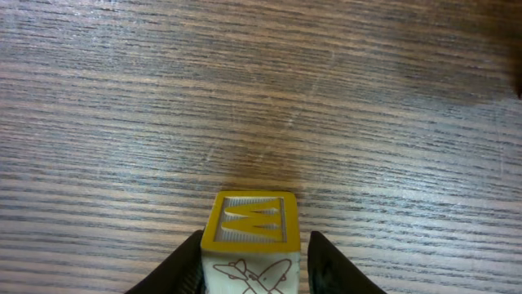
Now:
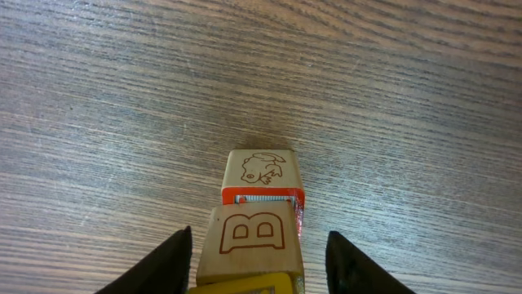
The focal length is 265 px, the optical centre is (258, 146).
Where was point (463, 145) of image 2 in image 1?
out of view
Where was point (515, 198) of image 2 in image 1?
out of view
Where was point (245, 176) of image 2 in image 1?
moved
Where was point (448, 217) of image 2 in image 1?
out of view
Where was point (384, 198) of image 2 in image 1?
out of view
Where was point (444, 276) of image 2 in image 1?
out of view
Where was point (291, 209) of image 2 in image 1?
moved
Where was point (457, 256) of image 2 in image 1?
out of view
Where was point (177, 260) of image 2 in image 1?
on the gripper
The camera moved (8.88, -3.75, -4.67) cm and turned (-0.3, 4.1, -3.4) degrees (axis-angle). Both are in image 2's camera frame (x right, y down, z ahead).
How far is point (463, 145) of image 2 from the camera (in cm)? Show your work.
Match in image 1: out of view, so can't triangulate
Depth ≈ 12.0 cm
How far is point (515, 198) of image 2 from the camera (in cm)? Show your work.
Match in image 1: out of view, so can't triangulate
Depth ≈ 13.3 cm
